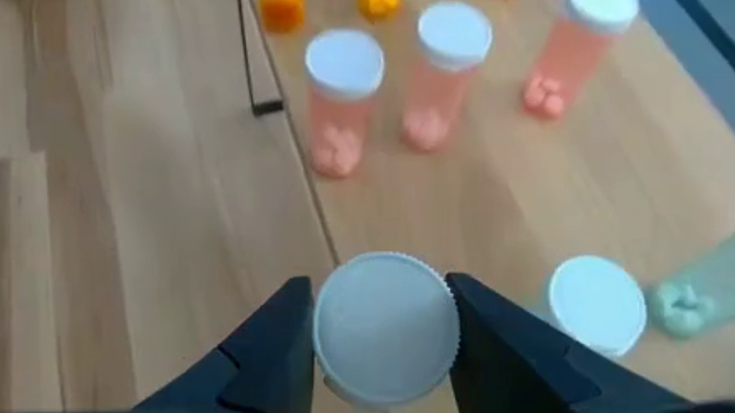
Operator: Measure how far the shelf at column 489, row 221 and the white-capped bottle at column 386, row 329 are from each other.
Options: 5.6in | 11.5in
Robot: 5.6in
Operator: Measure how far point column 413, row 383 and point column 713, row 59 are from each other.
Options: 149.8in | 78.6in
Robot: 78.6in
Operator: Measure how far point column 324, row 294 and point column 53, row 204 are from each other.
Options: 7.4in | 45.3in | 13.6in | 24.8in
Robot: 13.6in
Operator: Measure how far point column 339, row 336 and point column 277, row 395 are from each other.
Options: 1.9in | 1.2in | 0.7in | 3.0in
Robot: 1.2in
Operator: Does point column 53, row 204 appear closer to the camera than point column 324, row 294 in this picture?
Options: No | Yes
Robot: No
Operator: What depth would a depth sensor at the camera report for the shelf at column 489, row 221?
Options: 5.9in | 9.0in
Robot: 9.0in
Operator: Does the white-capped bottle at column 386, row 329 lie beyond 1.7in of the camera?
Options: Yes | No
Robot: Yes
